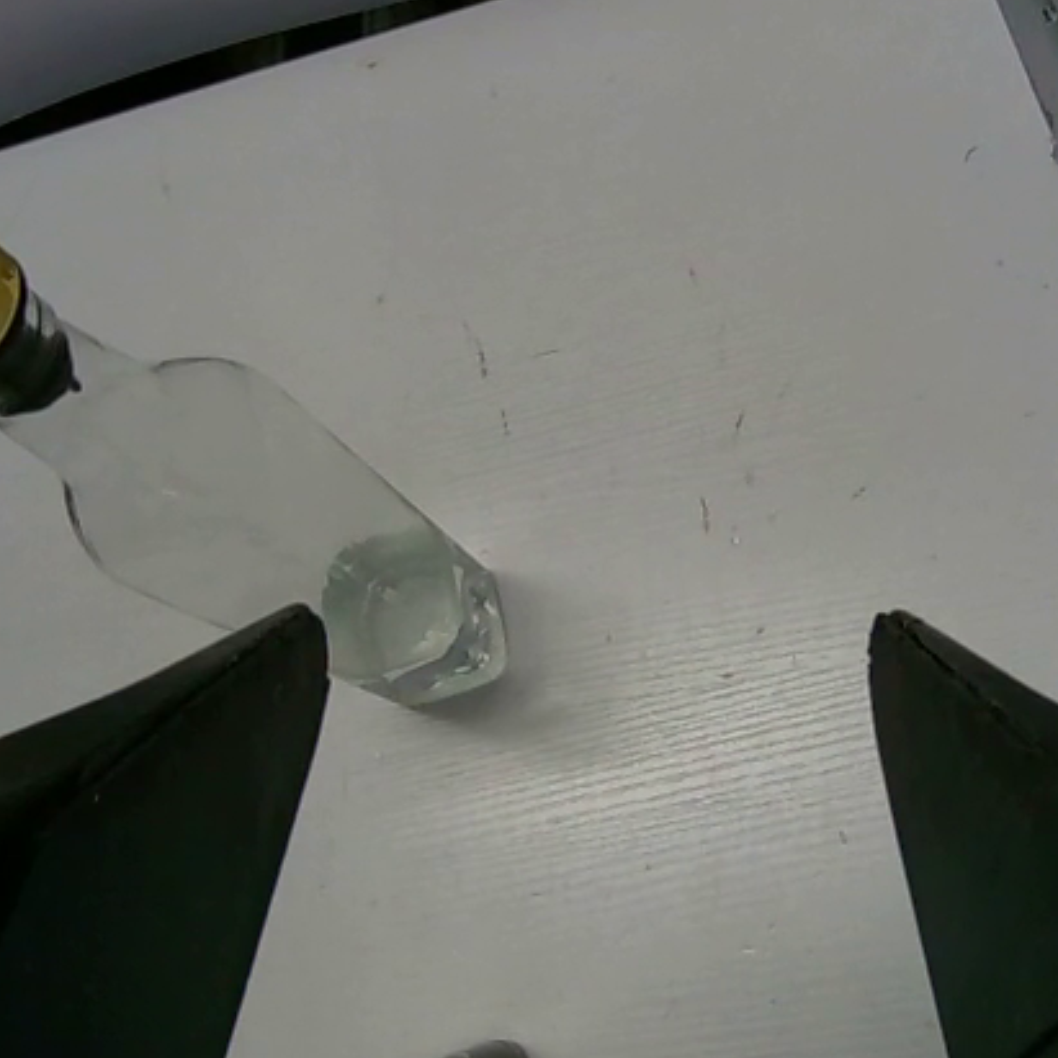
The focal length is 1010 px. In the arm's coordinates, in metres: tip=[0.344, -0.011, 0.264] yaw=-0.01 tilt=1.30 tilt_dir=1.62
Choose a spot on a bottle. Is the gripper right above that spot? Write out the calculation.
Bottle: pixel (217, 503)
Spot straight below the gripper: (771, 823)
Error right in the picture ≈ -0.118 m
Error up in the picture ≈ 0.059 m
Picture right, in the arm's axes = (cos(yaw), sin(yaw)) = (cos(-0.01), sin(-0.01)) = (1.000, -0.010)
Picture up, in the arm's axes = (-sin(yaw), cos(yaw)) = (0.010, 1.000)
Move = error right × picture right + error up × picture up = -0.118 × (1.000, -0.010) + 0.059 × (0.010, 1.000) = (-0.117, 0.060) m
New position = tip + move = (0.344, -0.011) + (-0.117, 0.060) = (0.227, 0.049) m
Distance to move = √((-0.117)² + 0.060²) = 0.131 m
Lined up (within 0.02 m)? 0.131 ≥ 0.02, so no
